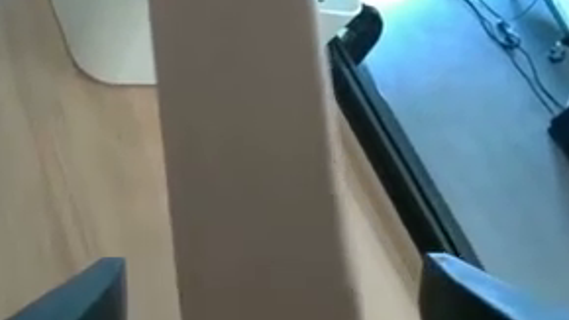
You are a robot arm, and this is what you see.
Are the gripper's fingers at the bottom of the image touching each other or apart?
The two fingers are apart.
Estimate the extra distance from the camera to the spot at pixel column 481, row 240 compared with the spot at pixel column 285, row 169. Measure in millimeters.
roughly 1974 millimetres
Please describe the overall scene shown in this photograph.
A large, plain brownish object fills the centre of the view, in front of a light wood-toned surface with a pale, round-cornered object near the top. To the right, a long black bar runs diagonally, and beyond it a floor with dark cables is visible. Parts of two gripper fingers appear at the lower edges of the image.
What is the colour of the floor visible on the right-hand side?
Blue-grey.
